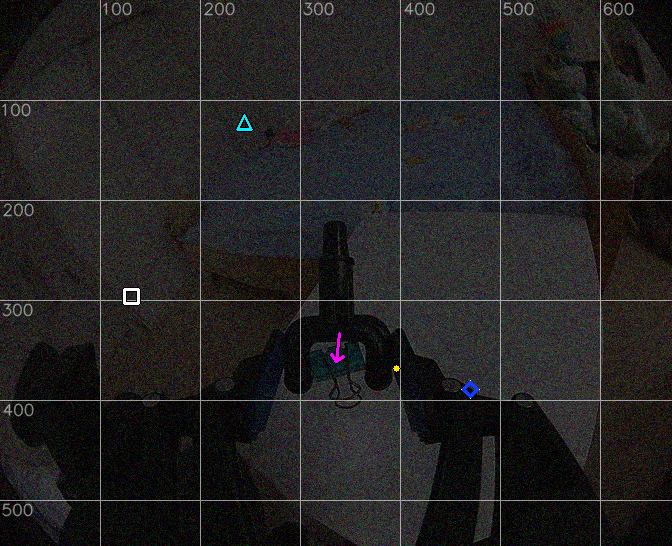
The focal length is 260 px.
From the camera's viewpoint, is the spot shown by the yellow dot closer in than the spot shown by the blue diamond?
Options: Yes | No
No
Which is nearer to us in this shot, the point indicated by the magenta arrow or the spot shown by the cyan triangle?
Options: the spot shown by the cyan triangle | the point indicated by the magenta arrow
the point indicated by the magenta arrow
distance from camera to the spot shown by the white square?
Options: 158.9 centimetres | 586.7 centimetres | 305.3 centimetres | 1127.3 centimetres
158.9 centimetres
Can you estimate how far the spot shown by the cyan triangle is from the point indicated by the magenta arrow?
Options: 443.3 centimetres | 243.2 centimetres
243.2 centimetres
